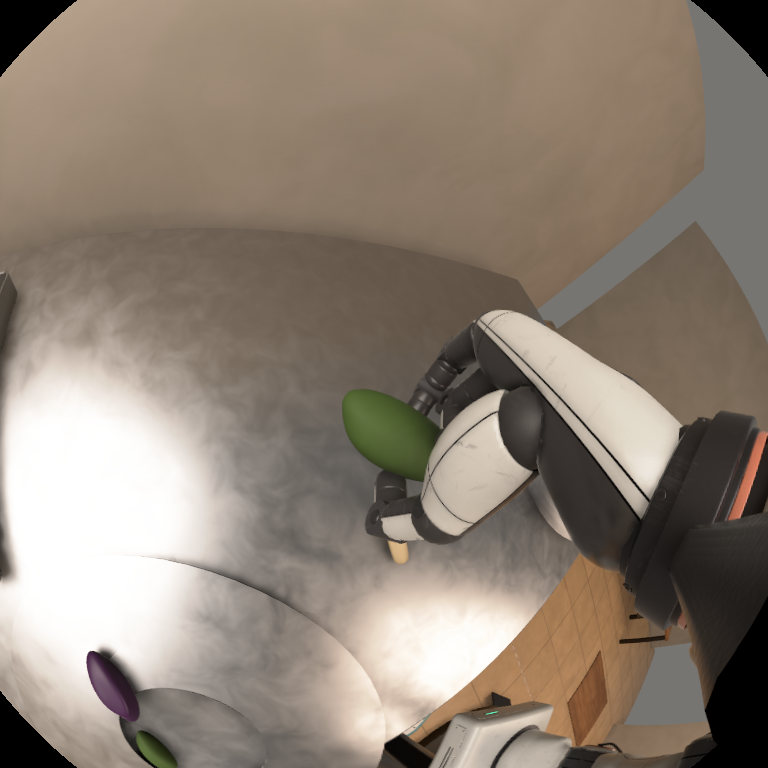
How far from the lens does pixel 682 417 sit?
2.15 meters

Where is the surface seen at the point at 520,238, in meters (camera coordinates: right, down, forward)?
(0.654, -0.697, 1.199)

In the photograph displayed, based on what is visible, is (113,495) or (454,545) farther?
(454,545)

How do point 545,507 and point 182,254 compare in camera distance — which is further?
point 545,507

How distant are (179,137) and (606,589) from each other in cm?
402.0

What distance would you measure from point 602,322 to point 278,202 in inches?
147.40

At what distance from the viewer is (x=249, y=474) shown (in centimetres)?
36.7

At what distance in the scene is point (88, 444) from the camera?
0.25 meters

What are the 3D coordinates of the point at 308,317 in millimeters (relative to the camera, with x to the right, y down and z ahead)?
(-144, -127, 542)

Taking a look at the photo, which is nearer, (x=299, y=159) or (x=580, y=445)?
(x=580, y=445)

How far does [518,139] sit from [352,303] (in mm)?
799

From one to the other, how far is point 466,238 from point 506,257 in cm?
35.8

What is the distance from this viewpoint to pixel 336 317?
57.7cm

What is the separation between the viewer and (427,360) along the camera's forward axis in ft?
2.14

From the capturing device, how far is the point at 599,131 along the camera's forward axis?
24.08 inches

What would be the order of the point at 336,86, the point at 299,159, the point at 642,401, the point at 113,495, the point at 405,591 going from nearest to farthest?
the point at 642,401 → the point at 113,495 → the point at 405,591 → the point at 336,86 → the point at 299,159

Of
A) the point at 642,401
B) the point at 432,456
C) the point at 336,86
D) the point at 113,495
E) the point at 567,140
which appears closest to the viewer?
the point at 642,401

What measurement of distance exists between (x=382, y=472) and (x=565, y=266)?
2.04 m

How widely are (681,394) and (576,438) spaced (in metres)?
3.93

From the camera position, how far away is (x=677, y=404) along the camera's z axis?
86.75 inches

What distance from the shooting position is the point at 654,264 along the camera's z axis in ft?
7.23

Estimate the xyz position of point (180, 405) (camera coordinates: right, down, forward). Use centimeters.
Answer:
(-29.1, 3.1, 35.4)

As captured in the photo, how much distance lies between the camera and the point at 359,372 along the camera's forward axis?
543 millimetres
